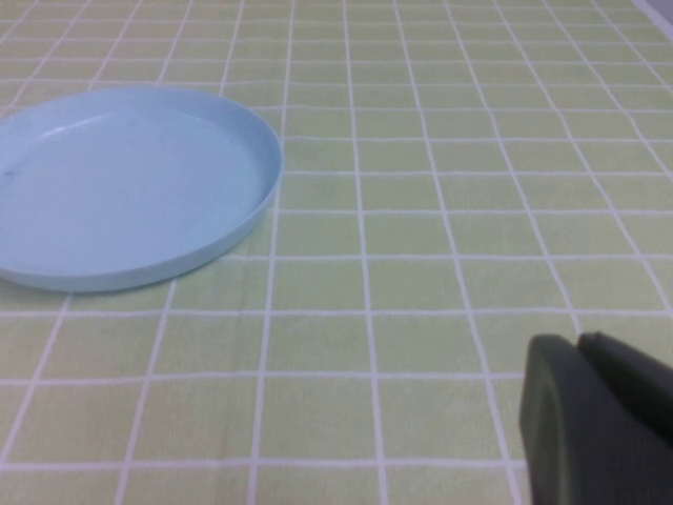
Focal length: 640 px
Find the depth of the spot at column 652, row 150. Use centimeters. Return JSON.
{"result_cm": 44.6}

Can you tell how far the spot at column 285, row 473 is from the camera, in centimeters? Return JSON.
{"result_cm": 25.8}

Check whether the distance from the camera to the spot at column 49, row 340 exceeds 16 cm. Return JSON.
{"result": true}

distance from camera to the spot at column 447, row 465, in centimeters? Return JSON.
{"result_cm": 26.3}

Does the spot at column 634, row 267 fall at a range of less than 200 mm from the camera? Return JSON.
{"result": false}

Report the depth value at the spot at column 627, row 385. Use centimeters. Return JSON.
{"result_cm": 9.5}

